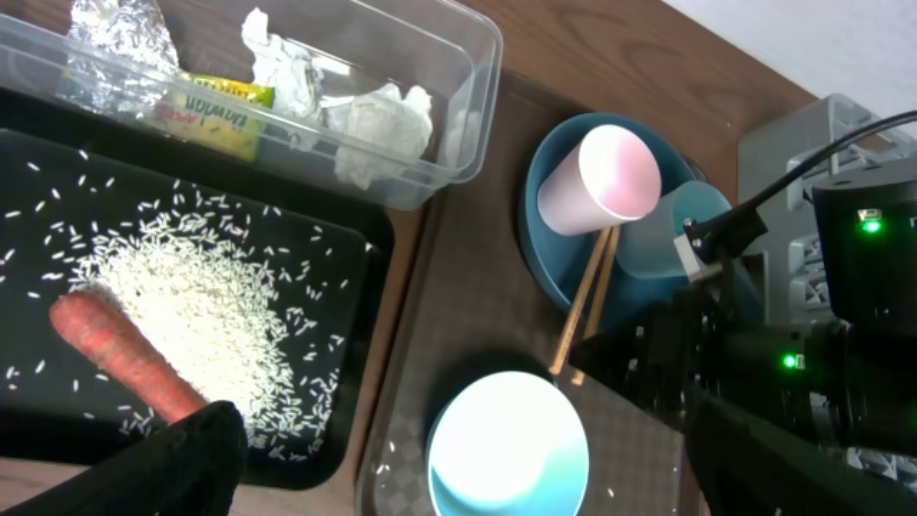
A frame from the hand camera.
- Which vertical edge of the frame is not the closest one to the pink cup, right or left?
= left
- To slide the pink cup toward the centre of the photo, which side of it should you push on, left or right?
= right
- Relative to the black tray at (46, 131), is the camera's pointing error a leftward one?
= no
